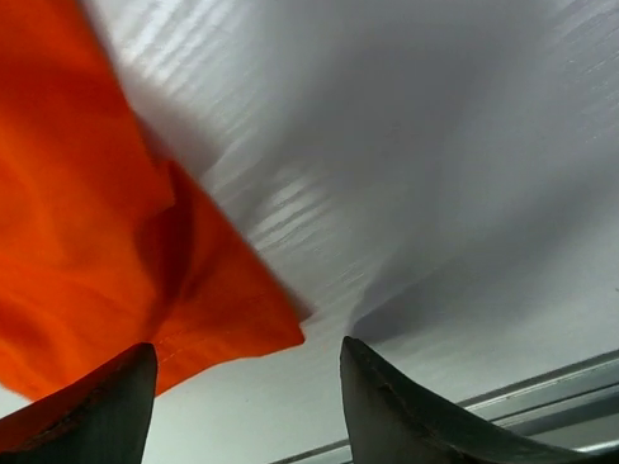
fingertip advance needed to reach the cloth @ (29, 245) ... 1.9 centimeters
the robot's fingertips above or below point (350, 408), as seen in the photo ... Above
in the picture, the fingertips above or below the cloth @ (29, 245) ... Below
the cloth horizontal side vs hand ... Left
